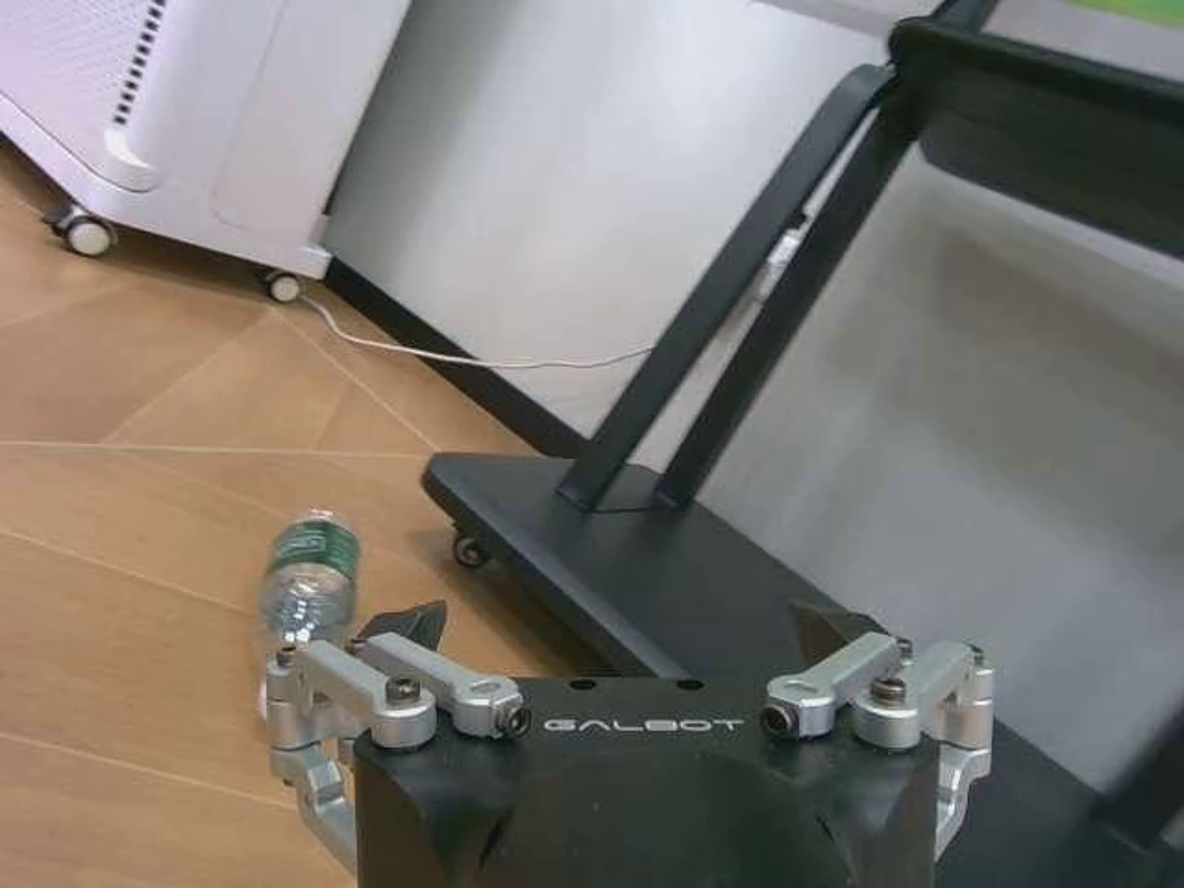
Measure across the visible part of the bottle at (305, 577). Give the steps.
Physical size ≈ 5.6 cm
Endpoints: (265, 574), (357, 582)
Size in pixels = √((357 - 265)² + (582 - 574)²) = 92 px
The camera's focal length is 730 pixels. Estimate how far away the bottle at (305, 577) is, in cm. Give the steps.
Distance = focal length × physical size / size in pixels = 730 × 5.6 / 92 = 44.4 cm
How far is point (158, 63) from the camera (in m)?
0.816
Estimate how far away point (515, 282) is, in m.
1.152
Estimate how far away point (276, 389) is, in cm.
82.2
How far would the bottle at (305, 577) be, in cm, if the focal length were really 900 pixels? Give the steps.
Distance = focal length × physical size / size in pixels = 900 × 5.6 / 92 = 54.8 cm
